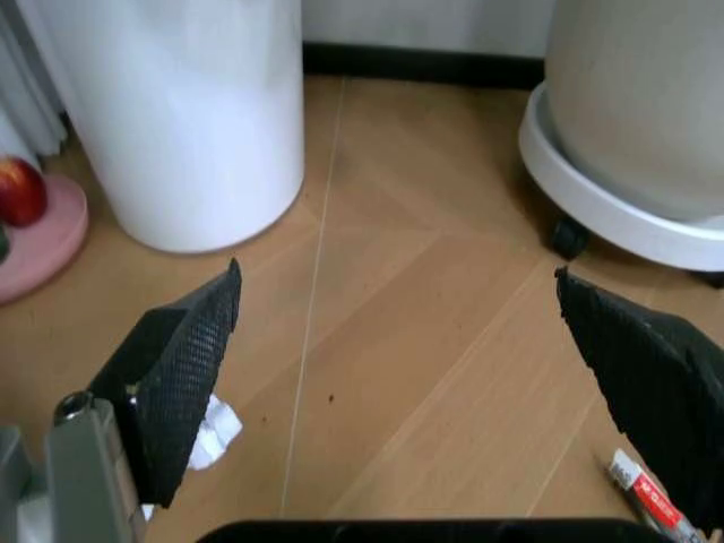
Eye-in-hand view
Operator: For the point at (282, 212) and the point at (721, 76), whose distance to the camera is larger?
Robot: The point at (282, 212)
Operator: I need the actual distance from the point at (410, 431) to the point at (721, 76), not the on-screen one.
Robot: 47.1 centimetres
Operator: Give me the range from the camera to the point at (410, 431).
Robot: 45.6 centimetres
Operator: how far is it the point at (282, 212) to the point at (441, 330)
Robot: 31.4 centimetres
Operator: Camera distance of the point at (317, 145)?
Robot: 77.4 centimetres
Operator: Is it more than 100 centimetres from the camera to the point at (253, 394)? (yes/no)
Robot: No
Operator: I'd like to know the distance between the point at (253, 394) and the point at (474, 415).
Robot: 28.3 centimetres
